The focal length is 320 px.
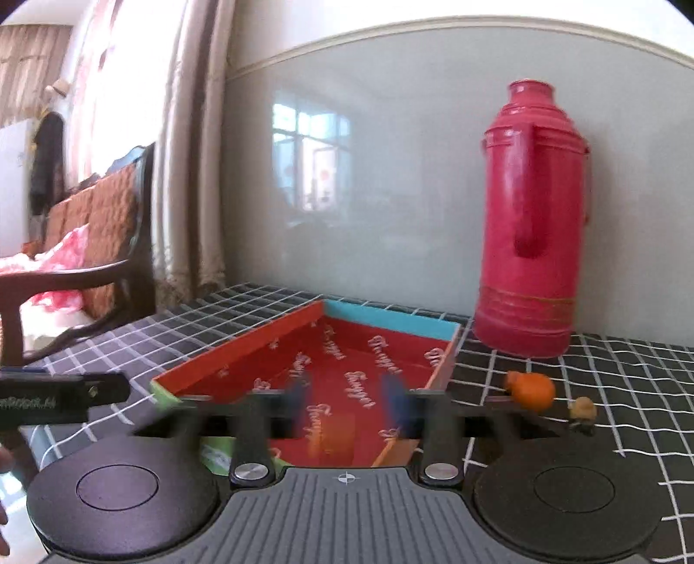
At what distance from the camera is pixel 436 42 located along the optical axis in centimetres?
44.1

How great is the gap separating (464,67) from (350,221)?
370mm

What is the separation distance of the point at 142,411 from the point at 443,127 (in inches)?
23.12

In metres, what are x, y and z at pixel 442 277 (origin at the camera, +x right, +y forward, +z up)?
(0.170, 0.547, 0.037)

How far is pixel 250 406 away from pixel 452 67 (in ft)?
1.994

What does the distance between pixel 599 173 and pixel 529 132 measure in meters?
0.239

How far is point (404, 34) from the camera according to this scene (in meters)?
0.463

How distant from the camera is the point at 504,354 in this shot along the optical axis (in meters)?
0.377

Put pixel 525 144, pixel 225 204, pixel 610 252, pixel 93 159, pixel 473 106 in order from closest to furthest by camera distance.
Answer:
pixel 525 144
pixel 610 252
pixel 473 106
pixel 225 204
pixel 93 159

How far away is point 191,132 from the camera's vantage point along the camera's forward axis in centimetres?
61.7

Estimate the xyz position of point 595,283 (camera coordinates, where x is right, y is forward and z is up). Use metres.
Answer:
(0.410, 0.415, 0.025)

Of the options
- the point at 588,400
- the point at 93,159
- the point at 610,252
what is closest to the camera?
the point at 588,400

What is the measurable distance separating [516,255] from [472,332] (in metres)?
0.143

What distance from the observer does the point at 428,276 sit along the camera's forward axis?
0.559 meters

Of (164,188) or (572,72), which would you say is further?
(164,188)

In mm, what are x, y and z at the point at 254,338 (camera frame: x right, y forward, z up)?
(-85, 299, -37)

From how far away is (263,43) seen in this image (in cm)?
62.3

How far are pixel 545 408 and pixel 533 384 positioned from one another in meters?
0.025

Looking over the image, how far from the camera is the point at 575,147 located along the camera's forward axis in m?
0.288

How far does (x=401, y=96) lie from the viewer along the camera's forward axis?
19.90 inches

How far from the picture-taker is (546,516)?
38 millimetres

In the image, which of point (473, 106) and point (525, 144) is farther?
point (473, 106)

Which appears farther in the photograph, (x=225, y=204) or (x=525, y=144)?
(x=225, y=204)
